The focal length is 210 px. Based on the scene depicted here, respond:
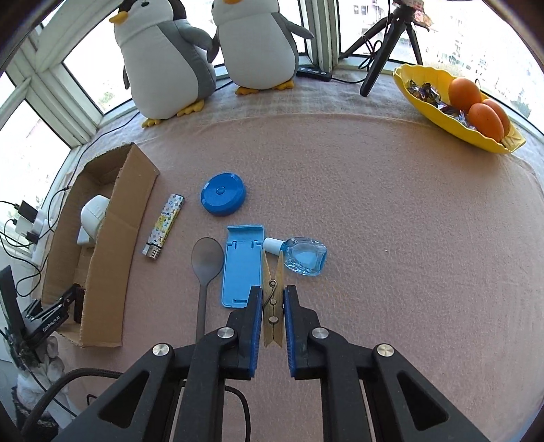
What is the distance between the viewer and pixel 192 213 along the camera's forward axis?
23.0 centimetres

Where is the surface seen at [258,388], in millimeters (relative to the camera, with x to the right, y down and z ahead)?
(-12, 143, 140)

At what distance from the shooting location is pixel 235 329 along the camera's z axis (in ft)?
0.25

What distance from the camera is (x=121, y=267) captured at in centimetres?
19.7

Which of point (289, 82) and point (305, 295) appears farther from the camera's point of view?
point (289, 82)

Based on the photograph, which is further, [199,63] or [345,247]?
[199,63]

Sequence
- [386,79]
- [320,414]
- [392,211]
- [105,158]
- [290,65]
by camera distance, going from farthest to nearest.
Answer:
[386,79]
[290,65]
[105,158]
[392,211]
[320,414]

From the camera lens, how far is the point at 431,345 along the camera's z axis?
0.409ft

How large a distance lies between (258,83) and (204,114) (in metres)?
0.11

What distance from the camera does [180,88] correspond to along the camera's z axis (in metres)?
0.30

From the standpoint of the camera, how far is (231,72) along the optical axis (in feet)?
0.96

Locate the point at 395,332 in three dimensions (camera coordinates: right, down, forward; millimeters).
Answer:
(106, 93, 140)

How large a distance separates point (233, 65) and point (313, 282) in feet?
1.13

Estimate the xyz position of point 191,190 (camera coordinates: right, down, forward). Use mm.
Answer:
(-98, -38, 246)

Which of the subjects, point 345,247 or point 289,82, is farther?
point 289,82

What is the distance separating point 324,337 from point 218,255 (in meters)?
0.14

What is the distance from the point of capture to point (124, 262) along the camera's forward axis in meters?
0.20

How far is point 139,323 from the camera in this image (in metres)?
0.18

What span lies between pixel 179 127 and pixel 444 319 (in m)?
0.46

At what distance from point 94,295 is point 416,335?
31.1 cm

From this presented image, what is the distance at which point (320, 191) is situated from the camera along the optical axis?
8.37 inches

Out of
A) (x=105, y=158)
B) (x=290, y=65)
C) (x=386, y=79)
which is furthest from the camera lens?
(x=386, y=79)

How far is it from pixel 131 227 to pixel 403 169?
33.1 cm
